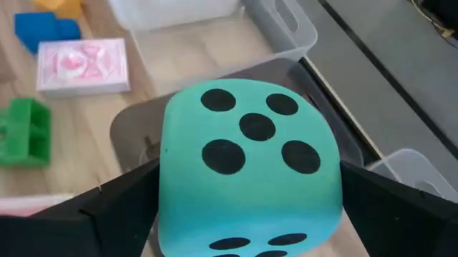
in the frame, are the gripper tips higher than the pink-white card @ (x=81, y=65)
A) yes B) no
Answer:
B)
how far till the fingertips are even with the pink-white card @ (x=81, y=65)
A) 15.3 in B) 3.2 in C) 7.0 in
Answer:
C)
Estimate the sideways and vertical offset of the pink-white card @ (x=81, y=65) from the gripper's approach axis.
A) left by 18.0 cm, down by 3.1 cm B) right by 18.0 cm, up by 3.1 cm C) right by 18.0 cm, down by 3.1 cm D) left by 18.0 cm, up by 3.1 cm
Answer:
D)
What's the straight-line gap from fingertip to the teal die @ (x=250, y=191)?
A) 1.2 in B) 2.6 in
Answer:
A)
